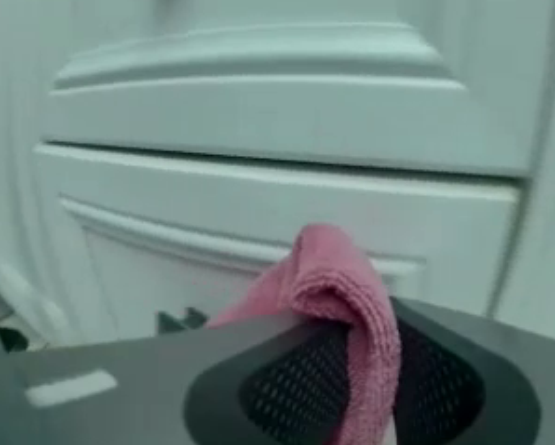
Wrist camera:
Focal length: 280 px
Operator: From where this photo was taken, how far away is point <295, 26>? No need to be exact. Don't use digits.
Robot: nine centimetres
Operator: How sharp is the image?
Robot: It is rather soft and blurry, with little fine detail.
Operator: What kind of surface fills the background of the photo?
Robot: White panelled cabinet fronts
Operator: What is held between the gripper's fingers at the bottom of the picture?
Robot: A pink cloth
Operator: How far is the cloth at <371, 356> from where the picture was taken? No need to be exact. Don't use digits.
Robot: nine centimetres
